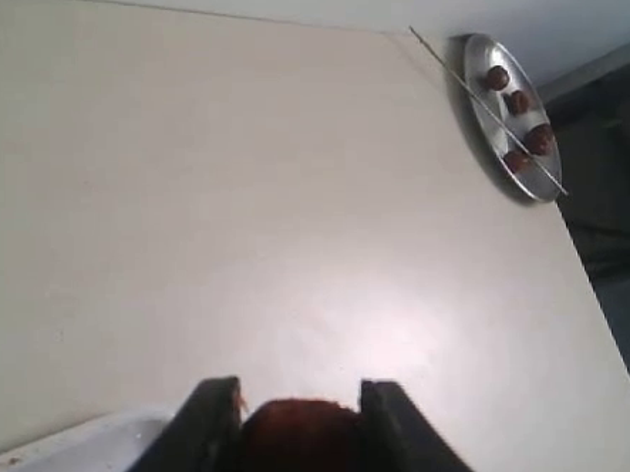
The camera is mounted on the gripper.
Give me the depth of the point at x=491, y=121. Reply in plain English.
The camera is 30.0 in from the point at x=491, y=121.

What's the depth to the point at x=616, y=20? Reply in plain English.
Close to 41.3 in.

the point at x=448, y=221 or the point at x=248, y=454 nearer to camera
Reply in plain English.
The nearer one is the point at x=248, y=454.

